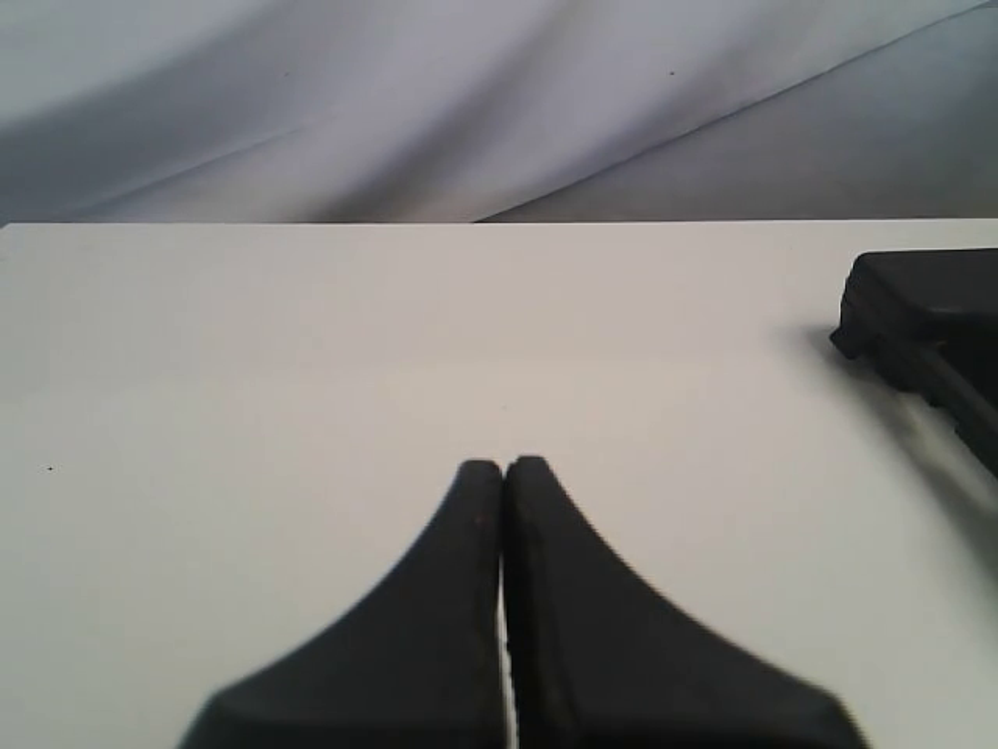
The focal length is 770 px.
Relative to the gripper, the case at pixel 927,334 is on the right.
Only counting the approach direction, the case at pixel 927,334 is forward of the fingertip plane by 30.4 cm.
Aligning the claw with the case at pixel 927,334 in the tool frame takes 23.8 cm to the right and 7.7 cm down.
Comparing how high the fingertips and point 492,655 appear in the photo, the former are higher.
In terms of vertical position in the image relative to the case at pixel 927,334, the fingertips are further down.
